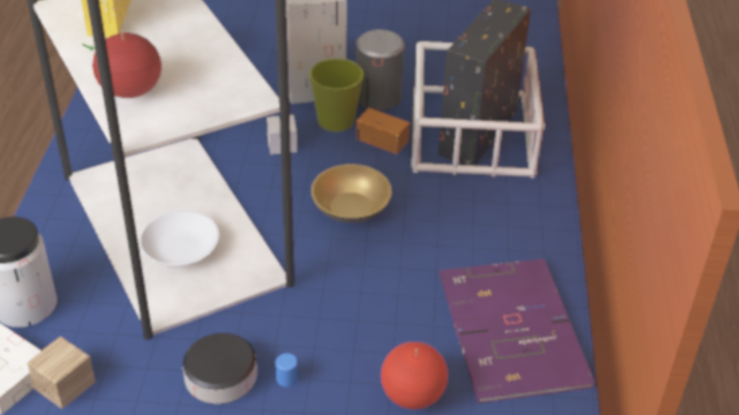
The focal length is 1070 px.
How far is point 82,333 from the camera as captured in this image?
1.344 metres

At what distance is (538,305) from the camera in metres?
1.381

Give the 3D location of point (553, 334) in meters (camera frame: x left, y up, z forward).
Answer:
(-0.232, -0.160, 1.344)

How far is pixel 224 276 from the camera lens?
141.1 centimetres

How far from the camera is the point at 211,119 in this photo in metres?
1.192

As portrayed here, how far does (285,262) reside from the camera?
4.528 feet

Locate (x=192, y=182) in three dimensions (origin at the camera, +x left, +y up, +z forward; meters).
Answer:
(0.254, 0.036, 1.546)

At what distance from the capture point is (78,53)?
50.36 inches

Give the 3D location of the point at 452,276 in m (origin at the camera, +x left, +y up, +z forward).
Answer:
(-0.110, -0.092, 1.415)

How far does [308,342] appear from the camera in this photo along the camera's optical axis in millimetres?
1340

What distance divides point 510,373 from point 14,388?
22.72 inches

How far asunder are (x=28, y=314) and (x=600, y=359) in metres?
0.762

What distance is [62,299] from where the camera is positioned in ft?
4.543

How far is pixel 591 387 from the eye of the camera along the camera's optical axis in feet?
4.249

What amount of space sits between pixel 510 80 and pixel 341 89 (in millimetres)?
256
